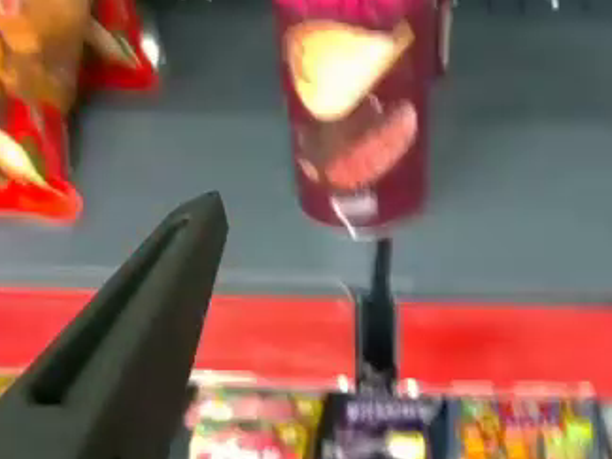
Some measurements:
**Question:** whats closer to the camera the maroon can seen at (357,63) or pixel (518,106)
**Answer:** Looks like the maroon can seen at (357,63).

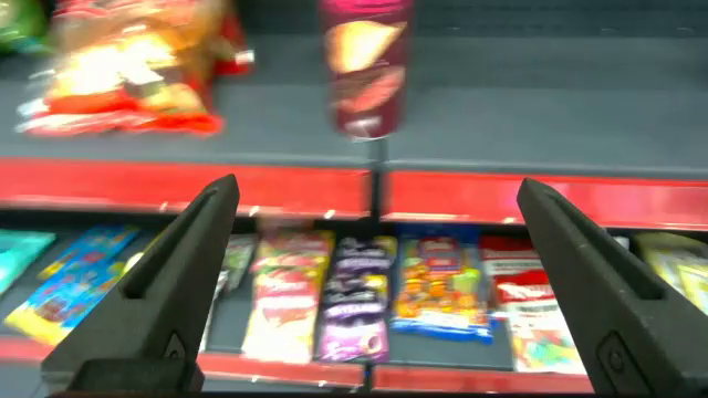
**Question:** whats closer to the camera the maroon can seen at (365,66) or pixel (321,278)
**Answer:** Looks like the maroon can seen at (365,66).

